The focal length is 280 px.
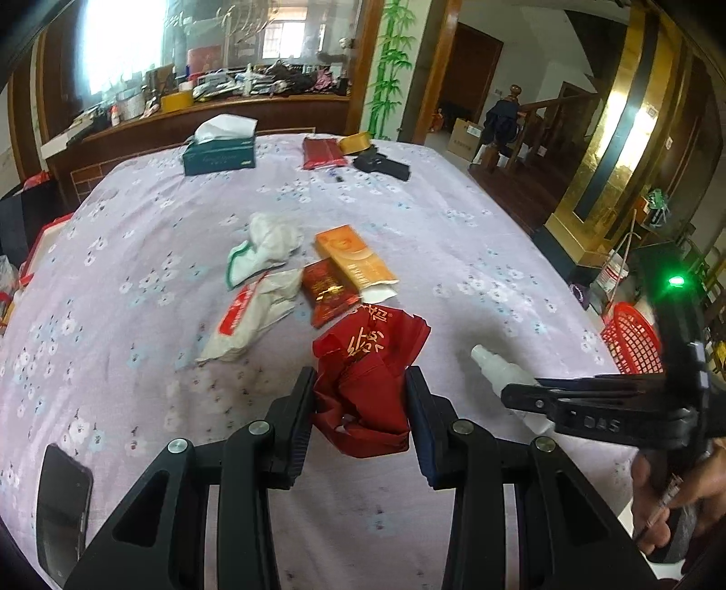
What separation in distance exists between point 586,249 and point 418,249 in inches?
75.37

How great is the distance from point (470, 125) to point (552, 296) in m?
3.498

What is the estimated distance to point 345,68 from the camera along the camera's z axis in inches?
26.13

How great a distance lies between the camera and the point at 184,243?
1.012ft

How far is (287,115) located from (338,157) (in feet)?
1.307

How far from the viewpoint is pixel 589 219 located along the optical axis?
55.31 inches

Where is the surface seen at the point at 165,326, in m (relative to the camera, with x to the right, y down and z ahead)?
(-0.197, 0.026, 0.229)

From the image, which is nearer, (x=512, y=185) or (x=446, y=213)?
(x=446, y=213)

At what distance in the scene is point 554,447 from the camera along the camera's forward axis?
0.195 feet

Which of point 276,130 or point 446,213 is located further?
point 276,130

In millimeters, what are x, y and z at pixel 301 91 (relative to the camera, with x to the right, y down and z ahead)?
(-184, -648, 670)

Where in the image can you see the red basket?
(633, 339)

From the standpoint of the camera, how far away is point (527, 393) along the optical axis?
162 millimetres

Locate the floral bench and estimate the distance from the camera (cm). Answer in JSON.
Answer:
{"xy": [476, 235], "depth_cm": 41.5}

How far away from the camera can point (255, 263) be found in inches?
10.45

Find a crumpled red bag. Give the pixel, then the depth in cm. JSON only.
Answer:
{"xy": [368, 368], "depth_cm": 11.2}

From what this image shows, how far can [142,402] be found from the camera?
177 mm

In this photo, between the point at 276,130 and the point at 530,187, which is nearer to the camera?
the point at 276,130

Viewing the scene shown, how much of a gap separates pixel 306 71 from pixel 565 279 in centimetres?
206.8

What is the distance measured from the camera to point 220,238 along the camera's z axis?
1.060ft
